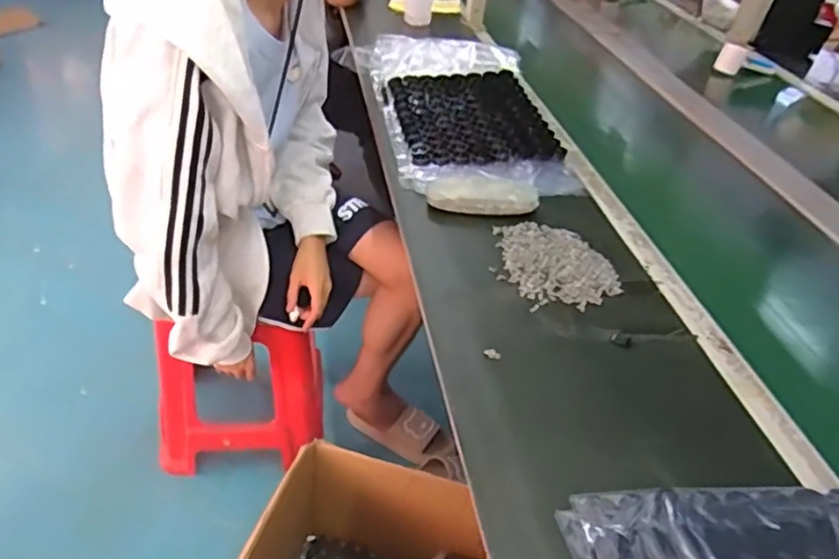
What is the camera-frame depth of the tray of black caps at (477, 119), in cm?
112.7
